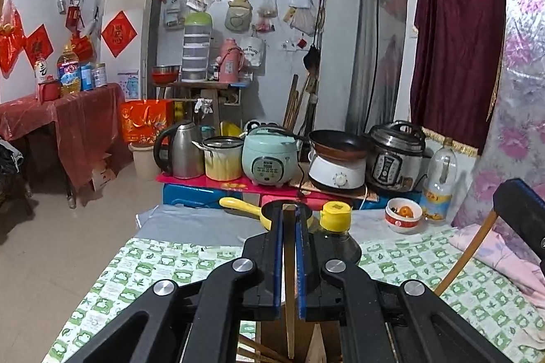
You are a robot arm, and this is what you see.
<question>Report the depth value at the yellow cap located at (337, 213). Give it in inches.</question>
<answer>The camera is 10.2 inches from the yellow cap located at (337, 213).</answer>
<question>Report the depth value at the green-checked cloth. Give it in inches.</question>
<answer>The camera is 15.4 inches from the green-checked cloth.</answer>
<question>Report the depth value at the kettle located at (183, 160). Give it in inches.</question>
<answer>The camera is 37.5 inches from the kettle located at (183, 160).</answer>
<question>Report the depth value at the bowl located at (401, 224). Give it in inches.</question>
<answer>The camera is 26.5 inches from the bowl located at (401, 224).</answer>
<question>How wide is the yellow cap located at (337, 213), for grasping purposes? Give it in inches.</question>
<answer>Around 1.3 inches across.</answer>
